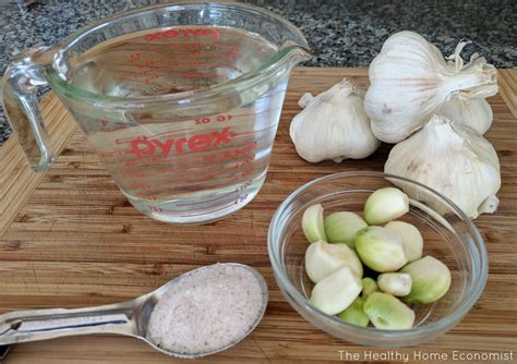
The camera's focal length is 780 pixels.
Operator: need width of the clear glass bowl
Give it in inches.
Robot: 4.7 inches.
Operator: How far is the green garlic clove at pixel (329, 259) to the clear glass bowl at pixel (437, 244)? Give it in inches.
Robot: 3.0 inches.
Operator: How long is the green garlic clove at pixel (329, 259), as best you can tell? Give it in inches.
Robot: 1.1 inches.
